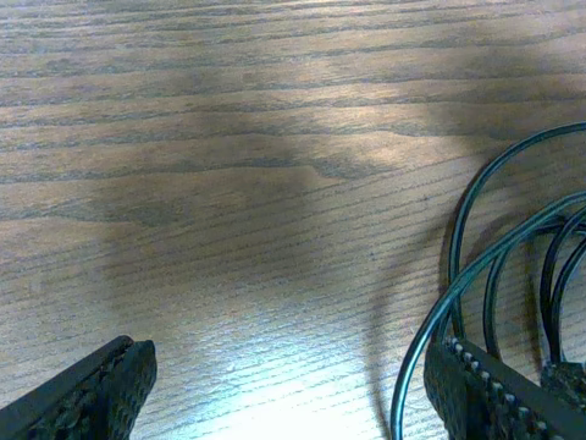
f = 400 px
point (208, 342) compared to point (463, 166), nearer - point (208, 342)
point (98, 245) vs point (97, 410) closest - point (97, 410)
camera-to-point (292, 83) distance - 18.7 cm
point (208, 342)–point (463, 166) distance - 14.5 cm
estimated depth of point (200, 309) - 16.3 cm
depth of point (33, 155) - 16.2 cm
